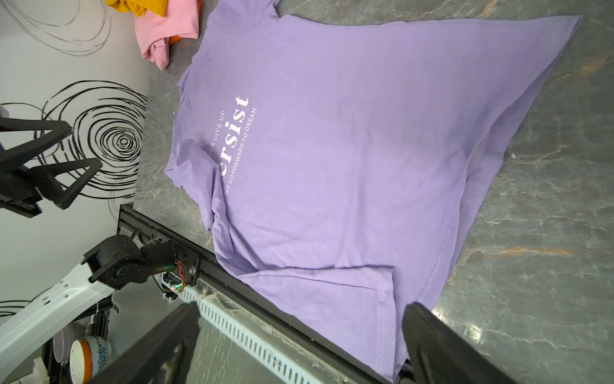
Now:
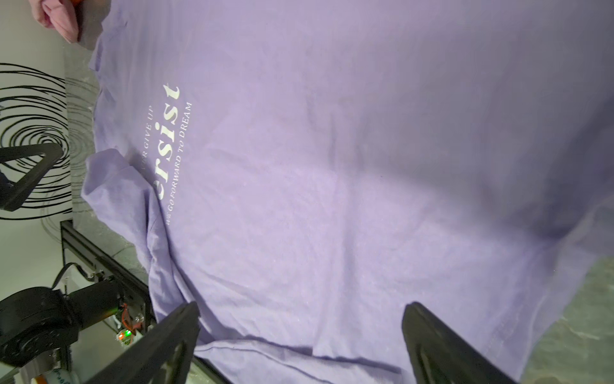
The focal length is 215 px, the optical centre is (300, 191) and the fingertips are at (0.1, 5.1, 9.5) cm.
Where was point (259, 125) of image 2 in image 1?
[304, 120]
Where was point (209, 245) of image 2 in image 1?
[260, 204]
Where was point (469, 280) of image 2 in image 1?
[432, 199]
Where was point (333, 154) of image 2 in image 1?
[353, 134]
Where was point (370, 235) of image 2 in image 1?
[374, 181]
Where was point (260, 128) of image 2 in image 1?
[305, 121]
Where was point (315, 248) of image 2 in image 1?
[339, 195]
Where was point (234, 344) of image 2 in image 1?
[276, 271]
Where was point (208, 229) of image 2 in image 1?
[259, 193]
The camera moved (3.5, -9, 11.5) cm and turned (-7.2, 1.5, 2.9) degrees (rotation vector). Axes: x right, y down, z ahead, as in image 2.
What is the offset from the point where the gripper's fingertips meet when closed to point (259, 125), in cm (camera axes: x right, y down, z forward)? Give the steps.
In image 1: (304, 120)
Lens distortion: small, but non-square pixels can throw off triangulation
Depth ~ 22.4 cm
Right of the camera ~ -4.3 cm
Down from the camera ~ -6.4 cm
From the fingertips = (right, down, depth) - fingertips = (-4.3, -6.4, 22.4) - (0.1, 5.1, 9.5) = (-4.4, -11.5, 12.9) cm
Between the fingers? no
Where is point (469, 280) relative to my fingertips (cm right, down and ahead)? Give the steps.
In image 1: (432, 199)
Lens distortion: small
Without the rotation = (432, 199) rotated by (7.2, -1.5, -2.9) degrees = (425, 166)
Shift in y = 166 - 280 = -114 px
Pixels from centre = 166 - 191 = -25 px
Depth = (focal length * move down - pixels from centre * move ahead) / shift = (215 * (-9) - (-25) * 11.5) / (-114) = (-1935 - (-287.5)) / (-114) = -1647.5 / (-114) = 14.5 cm
Right of the camera ~ 11.5 cm
Down from the camera ~ 5.6 cm
From the fingertips = (right, down, depth) - fingertips = (11.5, 5.6, 14.5) - (0.1, 5.1, 9.5) = (11.4, 0.5, 5.0) cm
Between the fingers? no
